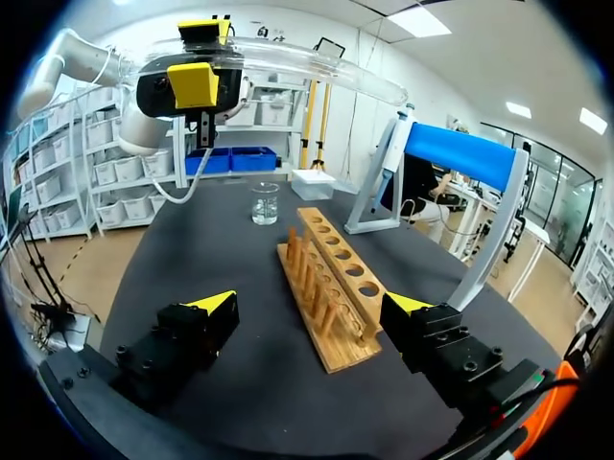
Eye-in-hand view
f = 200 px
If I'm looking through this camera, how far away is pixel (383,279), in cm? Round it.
About 32 cm from the camera.
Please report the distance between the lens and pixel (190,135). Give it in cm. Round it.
176 cm or so.
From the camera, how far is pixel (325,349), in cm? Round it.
19 cm, roughly.
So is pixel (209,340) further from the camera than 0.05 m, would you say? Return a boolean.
True
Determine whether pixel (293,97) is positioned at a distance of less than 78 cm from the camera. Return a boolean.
False
